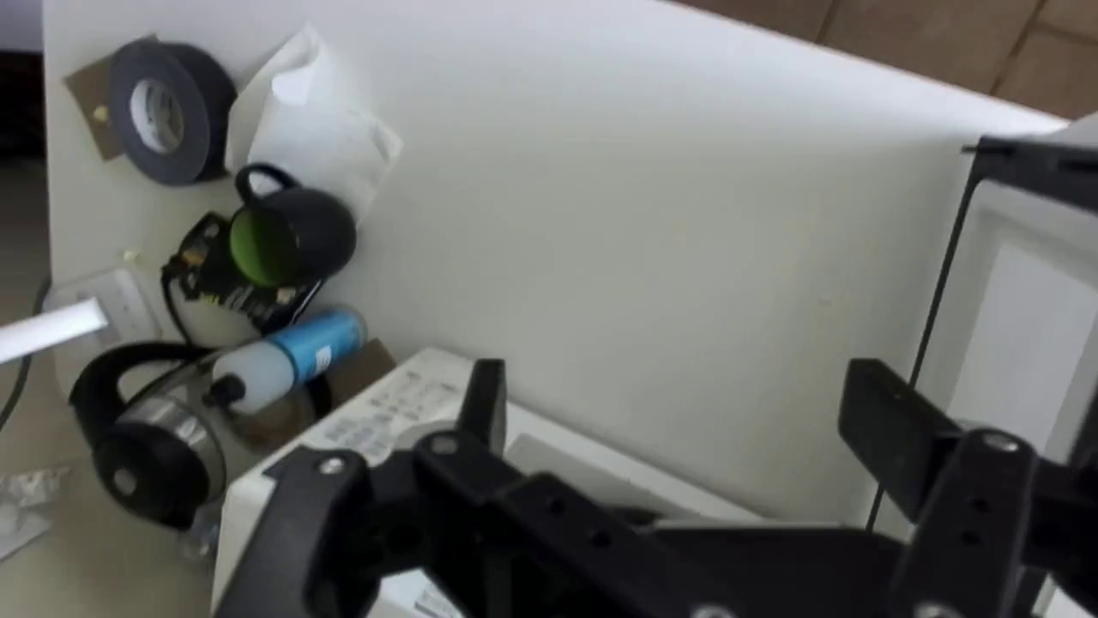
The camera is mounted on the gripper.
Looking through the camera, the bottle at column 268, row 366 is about 63 cm away.
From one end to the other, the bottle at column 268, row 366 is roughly 19 cm.
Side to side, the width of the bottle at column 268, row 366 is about 6 cm.
